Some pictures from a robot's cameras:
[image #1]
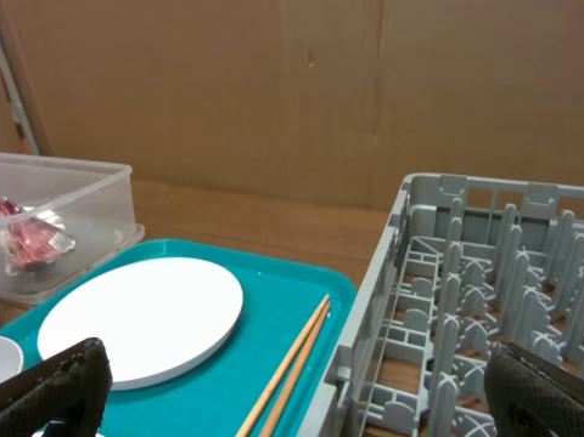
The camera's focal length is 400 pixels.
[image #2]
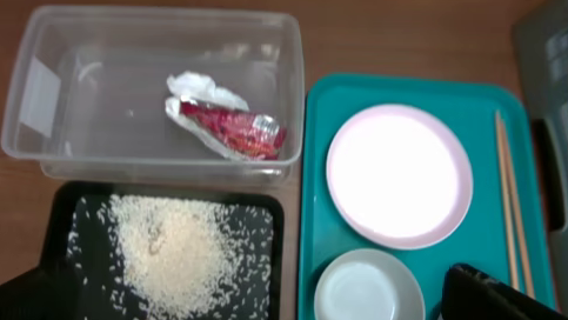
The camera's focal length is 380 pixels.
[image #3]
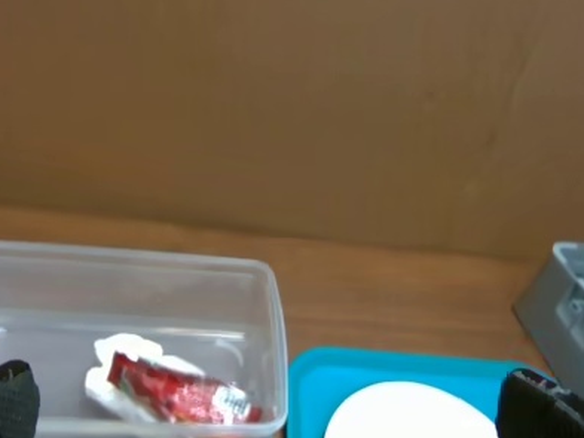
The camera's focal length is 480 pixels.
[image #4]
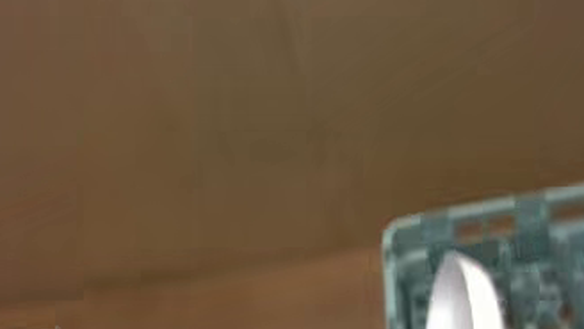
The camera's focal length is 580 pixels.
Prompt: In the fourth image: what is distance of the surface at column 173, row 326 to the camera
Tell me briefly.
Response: 73.3 cm or so.

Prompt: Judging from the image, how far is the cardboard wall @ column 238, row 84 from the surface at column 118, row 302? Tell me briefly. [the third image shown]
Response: Approximately 29.2 cm.

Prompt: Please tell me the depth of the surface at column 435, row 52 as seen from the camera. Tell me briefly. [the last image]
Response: Estimated at 60.5 cm.

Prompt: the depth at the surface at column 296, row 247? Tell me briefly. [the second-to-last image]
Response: 69.4 cm, roughly.

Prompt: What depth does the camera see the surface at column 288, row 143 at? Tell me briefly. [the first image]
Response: Somewhere near 65.4 cm.

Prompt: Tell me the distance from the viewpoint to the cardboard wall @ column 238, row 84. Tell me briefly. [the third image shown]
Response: The cardboard wall @ column 238, row 84 sits about 58.7 cm away.

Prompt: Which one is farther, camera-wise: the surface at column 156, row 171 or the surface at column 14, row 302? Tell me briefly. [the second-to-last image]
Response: The surface at column 156, row 171 is the farther one.

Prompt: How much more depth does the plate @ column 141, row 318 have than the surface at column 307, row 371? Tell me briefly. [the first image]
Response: That's about 6.9 cm.

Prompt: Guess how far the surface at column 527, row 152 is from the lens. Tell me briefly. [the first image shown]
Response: Roughly 51.5 cm from the viewpoint.

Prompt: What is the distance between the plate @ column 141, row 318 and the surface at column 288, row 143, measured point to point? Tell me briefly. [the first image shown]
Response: Approximately 37.2 cm.

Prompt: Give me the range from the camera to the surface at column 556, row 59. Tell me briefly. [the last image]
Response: Close to 59.1 cm.

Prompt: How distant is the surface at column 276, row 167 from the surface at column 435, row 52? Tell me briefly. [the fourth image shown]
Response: 22.8 cm

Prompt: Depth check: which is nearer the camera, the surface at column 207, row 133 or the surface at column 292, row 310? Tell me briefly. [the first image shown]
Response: The surface at column 292, row 310 is in front.

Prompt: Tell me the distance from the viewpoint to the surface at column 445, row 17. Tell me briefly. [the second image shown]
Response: 59.1 cm.

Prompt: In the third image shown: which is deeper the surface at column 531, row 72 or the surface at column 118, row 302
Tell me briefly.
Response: The more distant is the surface at column 531, row 72.

